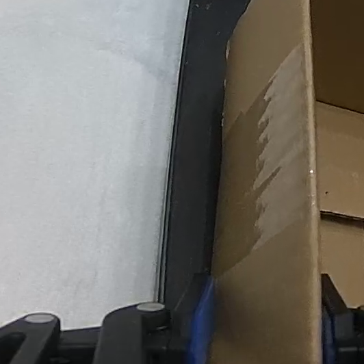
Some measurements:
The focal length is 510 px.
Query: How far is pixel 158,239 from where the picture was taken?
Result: 222 mm
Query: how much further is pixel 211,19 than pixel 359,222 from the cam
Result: 66 mm
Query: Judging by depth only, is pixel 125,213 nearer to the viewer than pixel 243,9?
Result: Yes
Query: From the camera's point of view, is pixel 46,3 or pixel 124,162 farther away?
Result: Pixel 46,3
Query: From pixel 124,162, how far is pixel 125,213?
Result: 27 mm
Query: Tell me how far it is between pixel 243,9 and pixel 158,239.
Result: 168 mm
